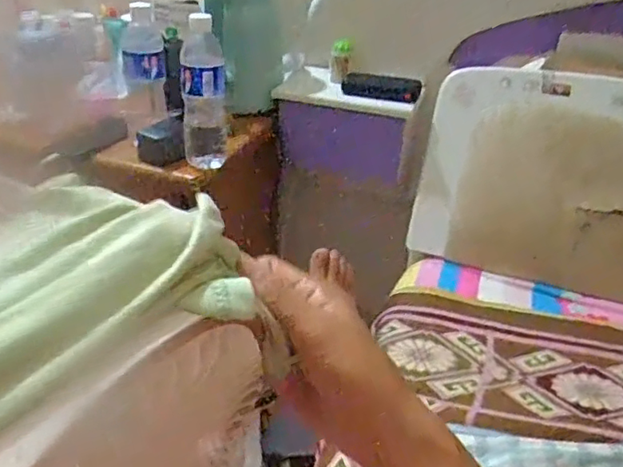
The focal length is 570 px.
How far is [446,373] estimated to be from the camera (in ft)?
2.673

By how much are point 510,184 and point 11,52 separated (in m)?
0.845

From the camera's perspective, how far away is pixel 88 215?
0.222 metres

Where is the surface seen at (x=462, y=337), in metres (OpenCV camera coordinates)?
(0.226, 0.155, 0.870)

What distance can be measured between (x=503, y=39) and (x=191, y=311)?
83.6cm

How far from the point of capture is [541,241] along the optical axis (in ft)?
3.278

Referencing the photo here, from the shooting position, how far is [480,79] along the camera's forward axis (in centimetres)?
93.8

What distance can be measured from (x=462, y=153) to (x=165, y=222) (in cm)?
83.0

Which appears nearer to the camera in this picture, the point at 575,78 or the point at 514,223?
the point at 575,78

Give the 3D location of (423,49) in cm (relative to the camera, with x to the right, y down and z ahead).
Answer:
(18.7, -30.8, 94.6)

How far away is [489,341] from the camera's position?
2.851 ft

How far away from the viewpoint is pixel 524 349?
33.77 inches

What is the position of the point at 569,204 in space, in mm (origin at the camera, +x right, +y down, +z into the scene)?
(421, -48, 941)

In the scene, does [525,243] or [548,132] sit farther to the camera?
[525,243]

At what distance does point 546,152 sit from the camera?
36.09 inches

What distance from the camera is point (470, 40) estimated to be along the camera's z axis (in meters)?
0.920

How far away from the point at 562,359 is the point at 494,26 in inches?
20.10

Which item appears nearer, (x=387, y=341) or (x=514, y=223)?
(x=387, y=341)

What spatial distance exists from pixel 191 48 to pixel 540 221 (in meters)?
0.640

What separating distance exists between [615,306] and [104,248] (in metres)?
0.917

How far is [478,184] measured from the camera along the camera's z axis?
1.013 m
